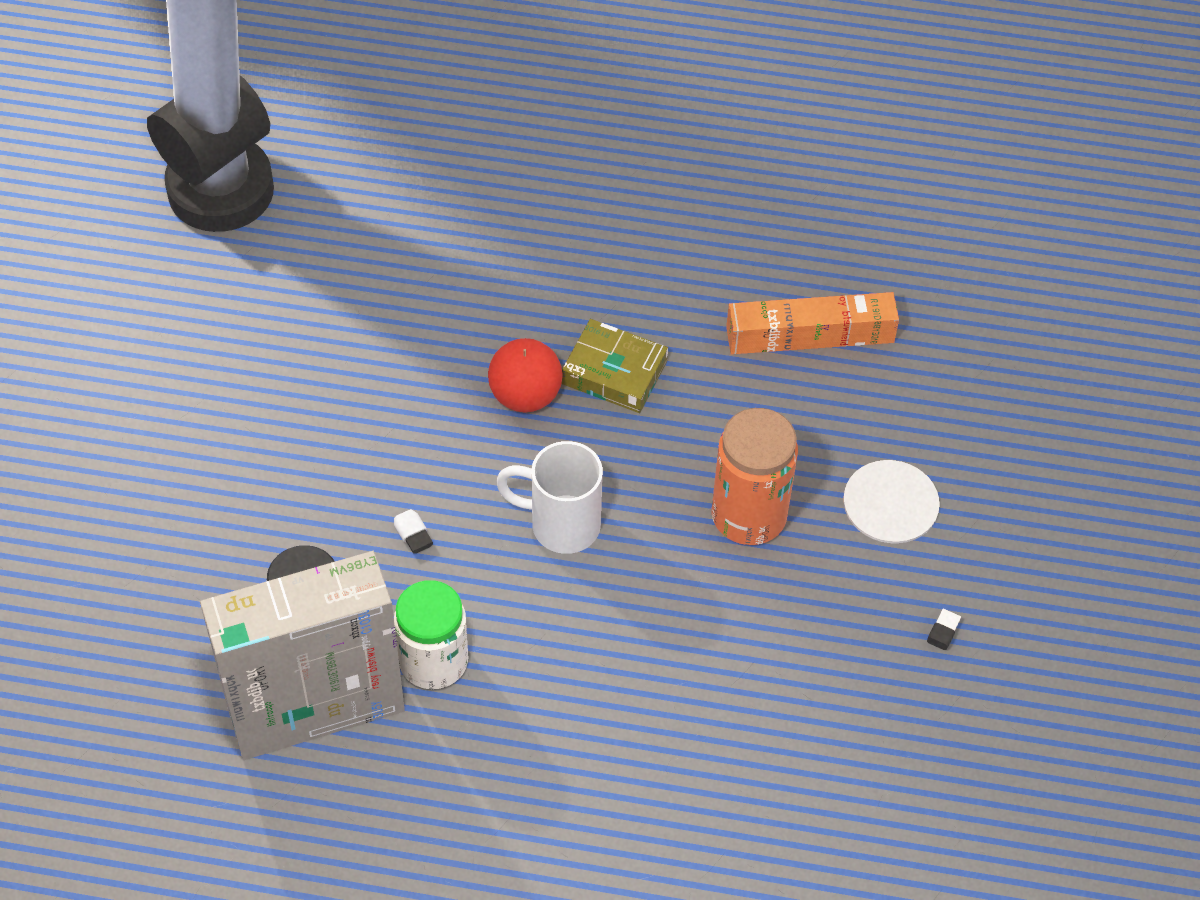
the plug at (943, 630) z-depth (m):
2.25
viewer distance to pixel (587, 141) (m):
2.59
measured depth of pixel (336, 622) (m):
2.02
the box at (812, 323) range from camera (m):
2.41
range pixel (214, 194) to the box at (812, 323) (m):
0.66
